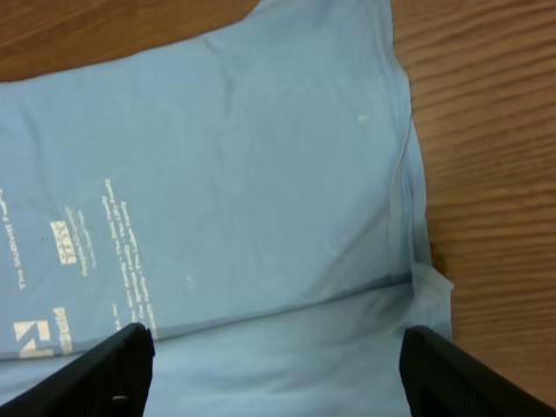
Range to the T-shirt at <175, 189>? A rough figure will do.
Answer: approx. 0.32 meters
The gripper must shift which way to line up with the T-shirt at <175, 189>, left or right?
Answer: left
